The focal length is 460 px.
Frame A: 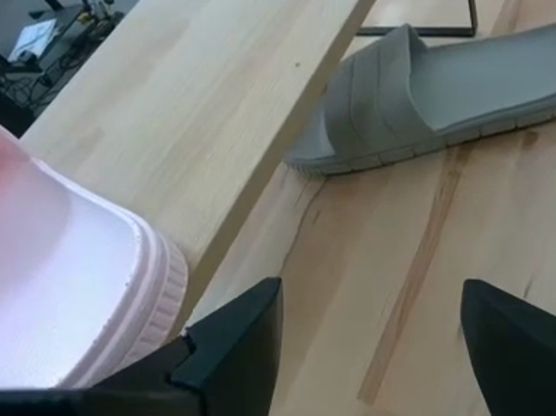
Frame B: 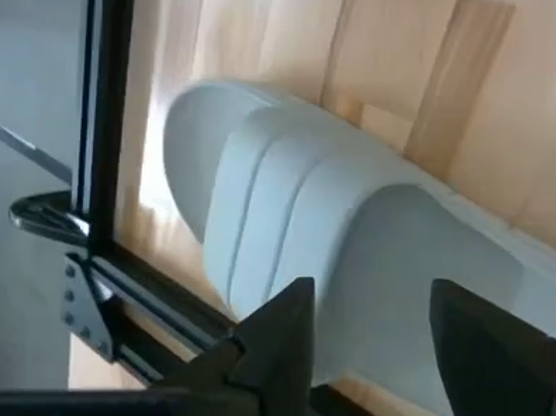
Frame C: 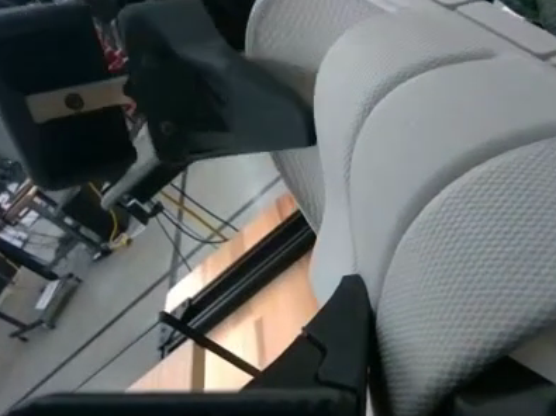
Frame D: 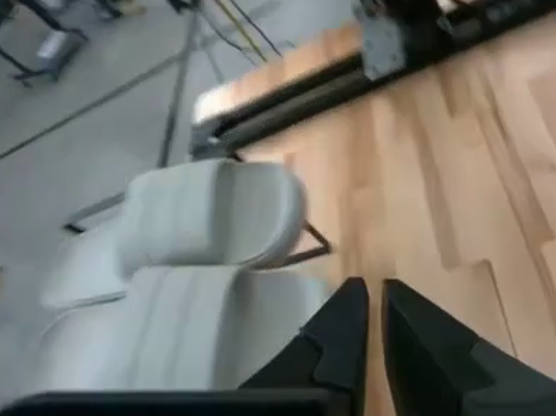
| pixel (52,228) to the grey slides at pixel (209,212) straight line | 268.2 cm. |
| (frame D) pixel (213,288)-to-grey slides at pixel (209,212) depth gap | 4.7 cm. |
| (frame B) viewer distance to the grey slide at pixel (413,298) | 18.8 cm. |
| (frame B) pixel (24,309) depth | 240.5 cm. |
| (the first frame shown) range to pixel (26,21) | 299.0 cm. |
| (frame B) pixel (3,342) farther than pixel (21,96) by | 65.6 cm. |
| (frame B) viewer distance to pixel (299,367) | 8.0 cm. |
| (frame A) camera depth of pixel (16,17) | 308.3 cm. |
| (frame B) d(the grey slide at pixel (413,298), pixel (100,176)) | 22.6 cm. |
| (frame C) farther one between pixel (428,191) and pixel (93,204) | Pixel (93,204). |
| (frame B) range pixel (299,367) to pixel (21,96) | 221.2 cm. |
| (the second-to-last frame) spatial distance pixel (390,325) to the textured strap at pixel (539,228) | 2.8 cm. |
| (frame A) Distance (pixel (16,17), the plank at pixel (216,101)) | 345.2 cm. |
